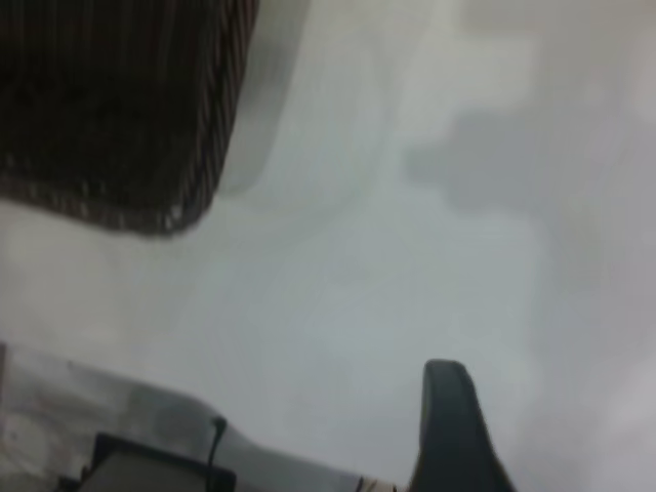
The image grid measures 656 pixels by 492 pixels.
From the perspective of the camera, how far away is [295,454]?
456 mm

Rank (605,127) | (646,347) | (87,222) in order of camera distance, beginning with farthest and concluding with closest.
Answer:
(646,347) → (605,127) → (87,222)

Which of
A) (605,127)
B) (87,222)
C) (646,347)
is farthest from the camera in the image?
(646,347)

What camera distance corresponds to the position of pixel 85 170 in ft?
1.077

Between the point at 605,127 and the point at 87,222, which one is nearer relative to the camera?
the point at 87,222

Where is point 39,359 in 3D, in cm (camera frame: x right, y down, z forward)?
(-37.5, 14.3, 83.4)

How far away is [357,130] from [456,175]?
2.60 inches

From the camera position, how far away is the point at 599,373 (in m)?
0.401

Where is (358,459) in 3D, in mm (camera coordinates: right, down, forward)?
(26, 149, 448)

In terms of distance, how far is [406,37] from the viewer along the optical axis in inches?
14.15

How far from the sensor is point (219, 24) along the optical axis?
0.276 m

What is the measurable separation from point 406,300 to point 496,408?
0.096 meters

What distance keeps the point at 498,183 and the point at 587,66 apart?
0.260 ft

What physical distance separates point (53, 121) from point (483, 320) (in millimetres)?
288

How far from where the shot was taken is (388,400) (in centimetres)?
43.0

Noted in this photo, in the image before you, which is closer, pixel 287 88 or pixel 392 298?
pixel 287 88

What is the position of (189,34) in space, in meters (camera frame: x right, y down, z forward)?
(-0.076, -0.124, 0.359)

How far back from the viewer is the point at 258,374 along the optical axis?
0.440 m

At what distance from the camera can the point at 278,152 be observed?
0.390 metres

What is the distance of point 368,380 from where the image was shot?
0.428 meters

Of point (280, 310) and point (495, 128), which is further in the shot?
point (280, 310)

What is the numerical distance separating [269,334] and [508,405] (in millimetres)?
167

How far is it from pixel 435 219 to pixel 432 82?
0.270 ft
